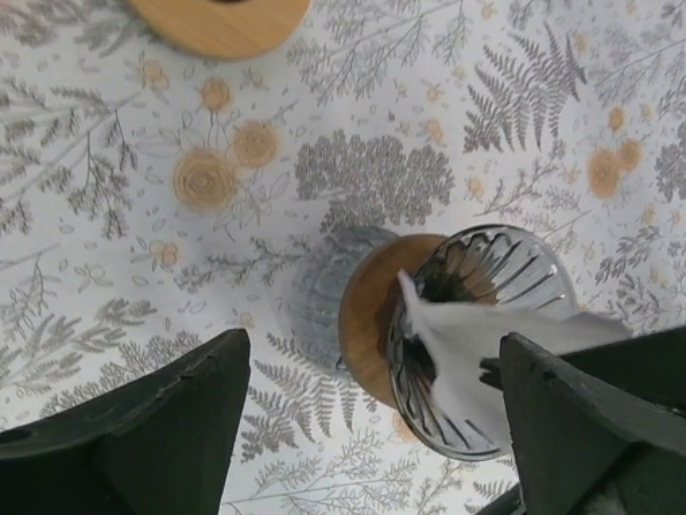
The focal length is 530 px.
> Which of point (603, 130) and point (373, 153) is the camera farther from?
point (603, 130)
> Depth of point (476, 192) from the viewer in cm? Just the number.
42.9
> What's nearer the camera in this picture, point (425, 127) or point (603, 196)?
point (425, 127)
